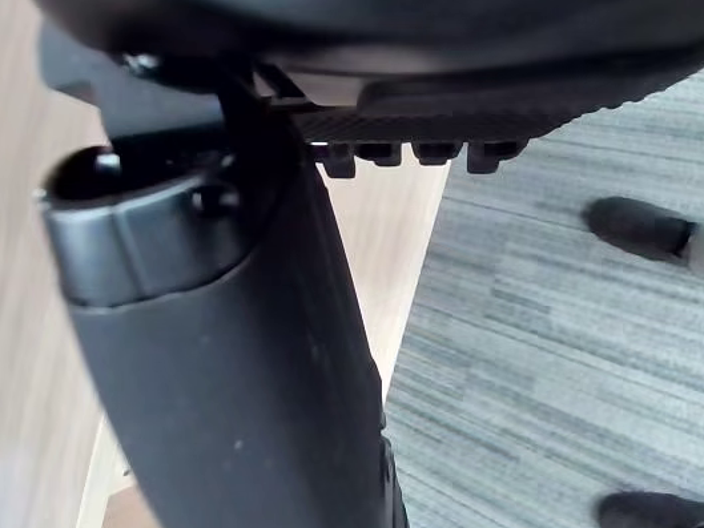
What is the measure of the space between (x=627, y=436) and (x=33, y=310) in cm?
67.7

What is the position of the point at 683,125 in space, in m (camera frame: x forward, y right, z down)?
(0.515, 0.448, -0.187)

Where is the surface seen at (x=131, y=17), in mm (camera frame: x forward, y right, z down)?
(46, -25, -27)

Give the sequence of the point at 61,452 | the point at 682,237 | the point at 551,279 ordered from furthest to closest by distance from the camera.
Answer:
the point at 551,279 > the point at 682,237 > the point at 61,452

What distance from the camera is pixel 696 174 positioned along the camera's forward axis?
0.507 m

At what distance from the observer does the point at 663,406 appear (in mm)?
517

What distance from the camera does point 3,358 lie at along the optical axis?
328 mm

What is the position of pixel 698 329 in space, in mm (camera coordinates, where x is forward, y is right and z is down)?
(502, 449, 85)

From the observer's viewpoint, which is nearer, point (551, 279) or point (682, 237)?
point (682, 237)

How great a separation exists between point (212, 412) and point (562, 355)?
24.27 inches

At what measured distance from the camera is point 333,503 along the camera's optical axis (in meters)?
0.089

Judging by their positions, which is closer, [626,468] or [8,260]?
[8,260]

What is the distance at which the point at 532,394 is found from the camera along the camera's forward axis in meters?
0.593

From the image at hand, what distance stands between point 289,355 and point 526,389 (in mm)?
619

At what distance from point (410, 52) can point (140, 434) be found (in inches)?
2.75

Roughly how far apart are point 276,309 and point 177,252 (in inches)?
0.70

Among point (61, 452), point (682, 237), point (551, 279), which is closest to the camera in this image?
point (61, 452)

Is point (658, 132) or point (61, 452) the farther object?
point (658, 132)

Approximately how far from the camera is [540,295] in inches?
23.39

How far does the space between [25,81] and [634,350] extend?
72.1 centimetres

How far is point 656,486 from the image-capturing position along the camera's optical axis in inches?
20.38

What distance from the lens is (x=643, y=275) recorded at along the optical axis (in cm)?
53.4

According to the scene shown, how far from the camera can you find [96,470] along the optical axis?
0.282 metres
